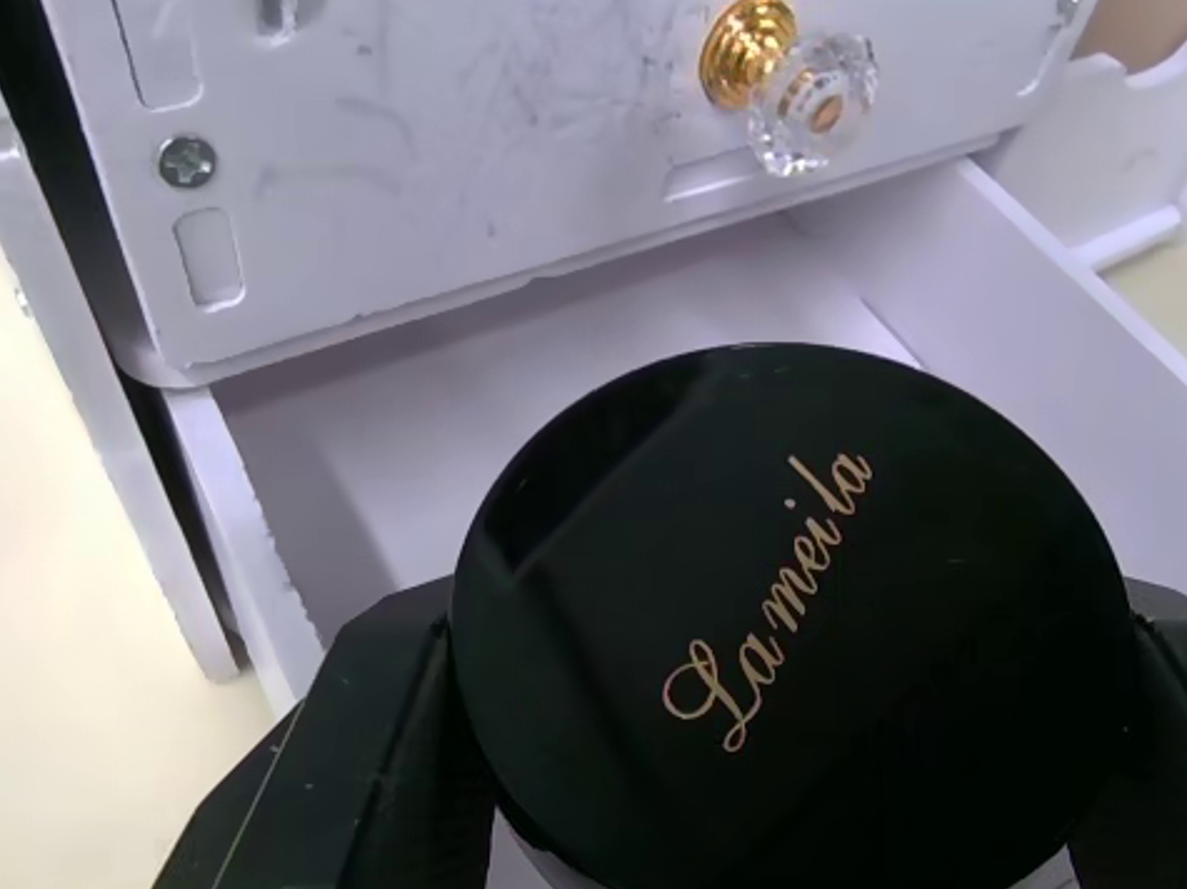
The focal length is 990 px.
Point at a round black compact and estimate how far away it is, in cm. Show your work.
Location: (793, 643)
Edge pixels: (533, 847), (1043, 453)
Span in pixels = √((1043 − 533)² + (847 − 453)²) = 644 px
True span ≈ 5.1 cm
Depth = focal length × true span / span in pixels = 990 × 5.1 / 644 = 7.8 cm
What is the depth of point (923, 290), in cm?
19.8
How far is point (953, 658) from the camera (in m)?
0.074
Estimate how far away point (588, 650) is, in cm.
7.4
